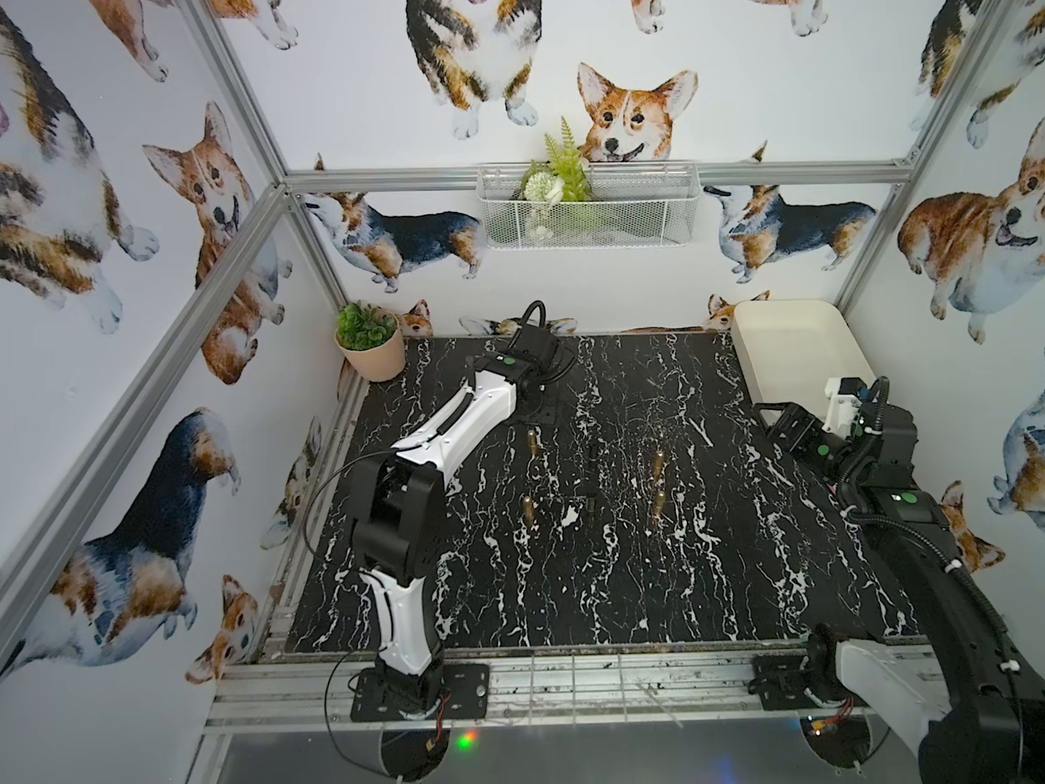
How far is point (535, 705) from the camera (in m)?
0.739
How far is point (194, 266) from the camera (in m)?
0.730
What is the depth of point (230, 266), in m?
0.766
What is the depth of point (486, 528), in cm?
92.5
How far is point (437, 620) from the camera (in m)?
0.823
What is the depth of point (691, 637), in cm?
80.6
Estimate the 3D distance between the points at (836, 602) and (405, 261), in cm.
107.2
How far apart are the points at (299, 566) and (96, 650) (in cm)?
34.0
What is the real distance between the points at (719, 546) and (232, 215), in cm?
100.6
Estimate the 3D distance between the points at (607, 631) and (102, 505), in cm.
68.1
